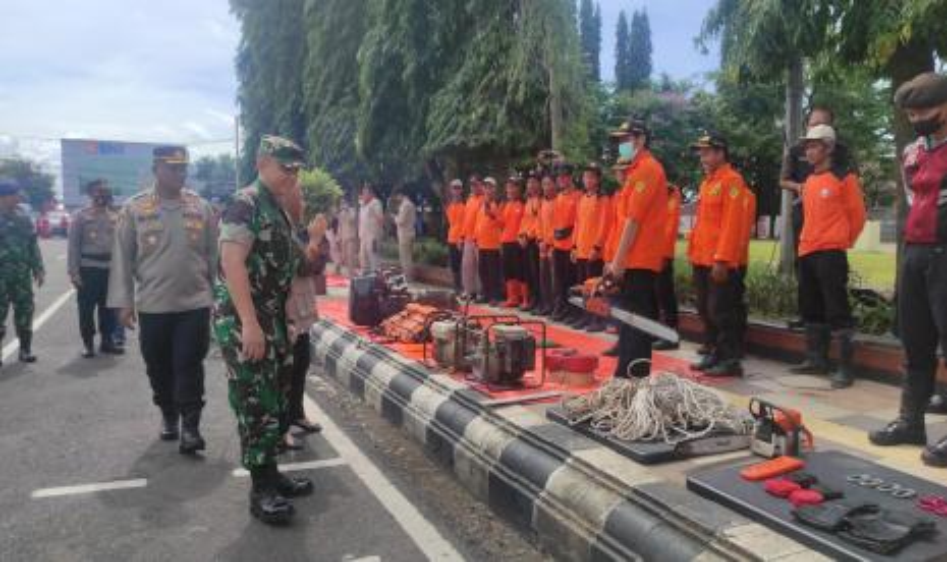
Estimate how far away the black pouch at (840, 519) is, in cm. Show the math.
Endpoints: (791, 511), (878, 511)
Actual span: about 32.3 cm
Apparent span = 878 - 791 = 87 px
Focal length: about 830 px
Depth = focal length * actual span / apparent span = 830 * 32.3 / 87 = 308.1 cm
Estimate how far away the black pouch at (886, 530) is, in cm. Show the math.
Endpoints: (844, 518), (934, 537)
Actual span: about 32.8 cm
Apparent span = sqrt((934 - 844)^2 + (537 - 518)^2) = 92 px
Depth = focal length * actual span / apparent span = 830 * 32.8 / 92 = 295.9 cm
